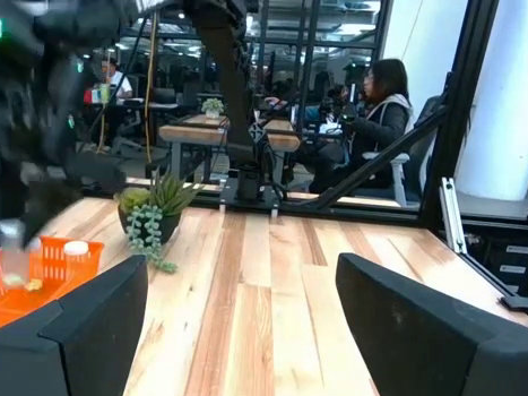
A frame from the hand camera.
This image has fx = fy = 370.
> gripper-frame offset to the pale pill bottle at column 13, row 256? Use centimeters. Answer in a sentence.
The TCP reaches the pale pill bottle at column 13, row 256 after a tool-frame translation of 21.7 cm to the left, 12.0 cm down and 23.7 cm forward.
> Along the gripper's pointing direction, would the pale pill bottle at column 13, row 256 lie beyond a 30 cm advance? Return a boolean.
false
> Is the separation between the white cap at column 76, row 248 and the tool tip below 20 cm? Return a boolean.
false
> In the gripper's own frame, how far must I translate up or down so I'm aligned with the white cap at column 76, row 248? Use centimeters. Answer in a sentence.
In the gripper's own frame, the vertical correction needed to align with the white cap at column 76, row 248 is 13.2 cm down.
